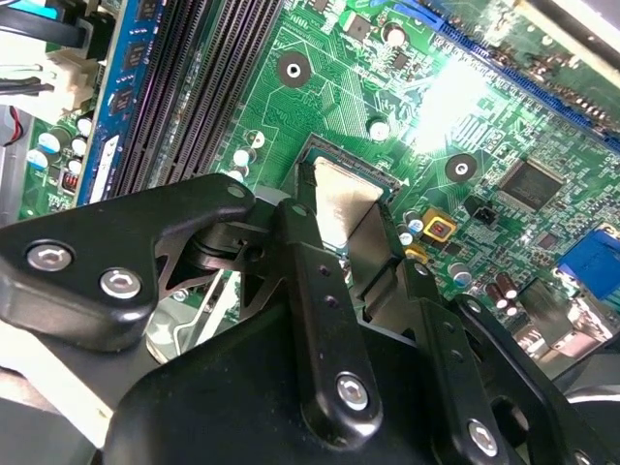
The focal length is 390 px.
> What is the direct line distance between pixel [22, 116] and the cpu located at [349, 194]?
About 136 millimeters.
> the cpu located at [349, 194] further than 100 millimeters from cam
Yes or no?
Yes.
> What distance separates pixel [22, 116] from the camera?
Close to 154 millimeters.
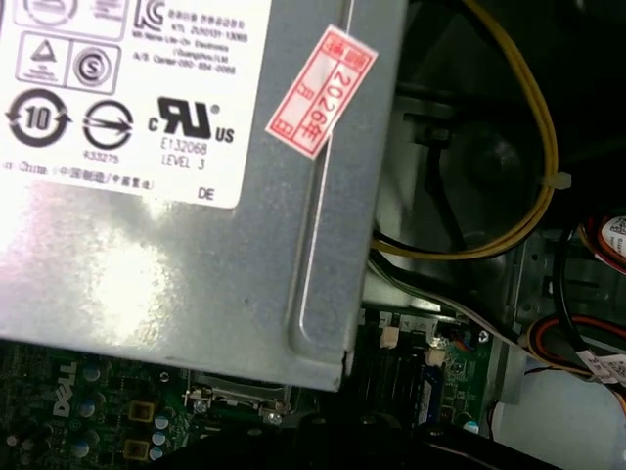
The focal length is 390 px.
> What is the direct line distance between the grey power supply located at [197, 246] and pixel [547, 235]?
About 198 millimeters.
> the grey power supply located at [197, 246] further than 20 millimeters from cam
Yes or no?
Yes.
> What distance separates pixel [134, 136] from the camera?
Close to 46 millimeters.
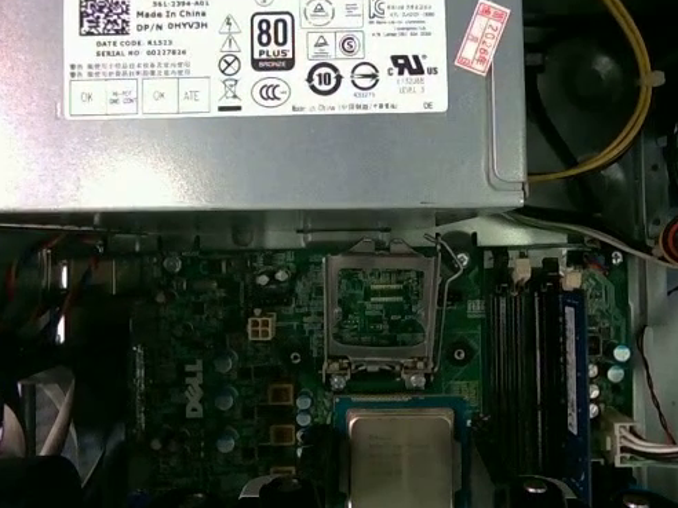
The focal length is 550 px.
> What is the direct line distance between the power supply located at [274, 32] and the cpu located at [400, 464]?
About 115 millimeters.
> pixel [576, 59] further than 200 millimeters from cam
Yes or no?
Yes.
> What distance separates the cpu located at [400, 464] from the camera?
Close to 151 millimeters.
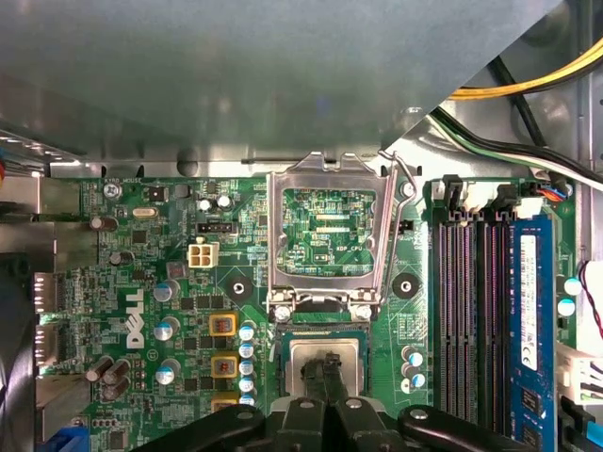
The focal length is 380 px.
> What is the direct line distance between pixel [290, 314] and the cpu located at [300, 354]?
About 17 millimeters.
> the cpu located at [300, 354] further than 100 millimeters from cam
Yes or no?
Yes.
> What distance separates the green motherboard located at [142, 283] from the camera?
Close to 166 millimeters.
